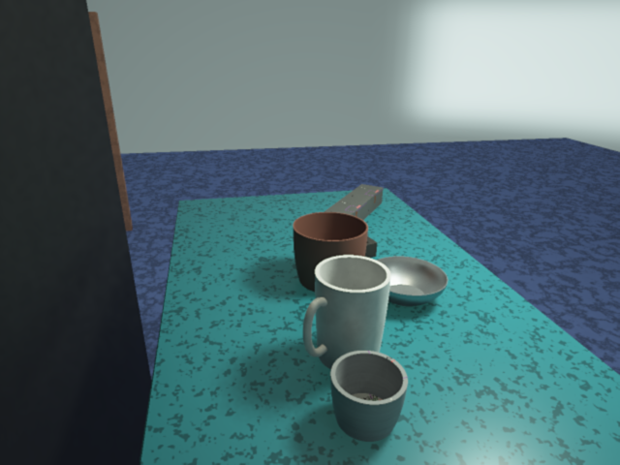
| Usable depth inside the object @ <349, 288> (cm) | 12 cm |
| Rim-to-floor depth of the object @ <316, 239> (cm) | 10 cm |
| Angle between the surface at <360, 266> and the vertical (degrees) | 1 deg |
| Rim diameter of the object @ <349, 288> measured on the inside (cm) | 8 cm |
